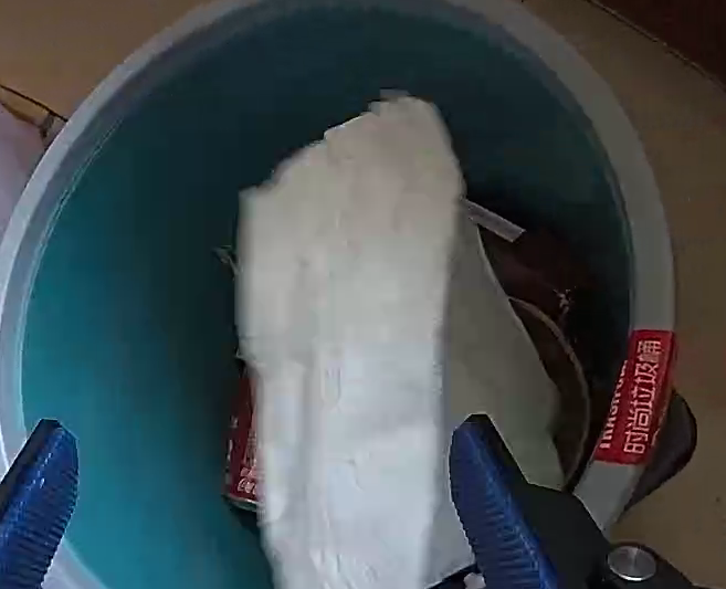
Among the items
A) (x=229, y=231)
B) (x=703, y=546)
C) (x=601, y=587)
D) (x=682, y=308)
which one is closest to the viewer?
(x=601, y=587)

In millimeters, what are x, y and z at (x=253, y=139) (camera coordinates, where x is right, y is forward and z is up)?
(-47, 290, 67)

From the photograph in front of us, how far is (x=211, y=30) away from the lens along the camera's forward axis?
237 millimetres

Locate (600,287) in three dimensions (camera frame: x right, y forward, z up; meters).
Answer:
(0.099, 0.274, 0.002)

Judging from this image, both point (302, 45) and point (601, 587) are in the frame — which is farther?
point (302, 45)

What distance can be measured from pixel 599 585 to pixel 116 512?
205mm

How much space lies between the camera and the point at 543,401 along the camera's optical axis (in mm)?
233

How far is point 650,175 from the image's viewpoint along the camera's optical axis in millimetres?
158

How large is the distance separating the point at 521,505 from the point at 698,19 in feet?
1.70

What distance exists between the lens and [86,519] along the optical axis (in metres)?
0.22

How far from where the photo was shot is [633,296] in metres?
0.15

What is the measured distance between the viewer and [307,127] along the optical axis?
11.44 inches

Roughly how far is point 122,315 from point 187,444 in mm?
69

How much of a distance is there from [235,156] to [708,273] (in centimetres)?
43.0

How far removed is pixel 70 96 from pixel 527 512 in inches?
39.04

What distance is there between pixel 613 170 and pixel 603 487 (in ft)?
0.25

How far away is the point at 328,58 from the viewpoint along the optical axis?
248 millimetres

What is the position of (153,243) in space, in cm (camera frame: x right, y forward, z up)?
(-9.3, 29.4, 2.2)

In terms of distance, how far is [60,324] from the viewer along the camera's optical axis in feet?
0.84

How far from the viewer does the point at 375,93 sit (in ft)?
0.88

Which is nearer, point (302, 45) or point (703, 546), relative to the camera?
point (302, 45)

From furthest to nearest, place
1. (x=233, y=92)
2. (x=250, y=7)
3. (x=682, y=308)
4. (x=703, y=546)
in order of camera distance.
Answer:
(x=682, y=308) > (x=703, y=546) > (x=233, y=92) > (x=250, y=7)

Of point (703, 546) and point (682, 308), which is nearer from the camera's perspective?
point (703, 546)
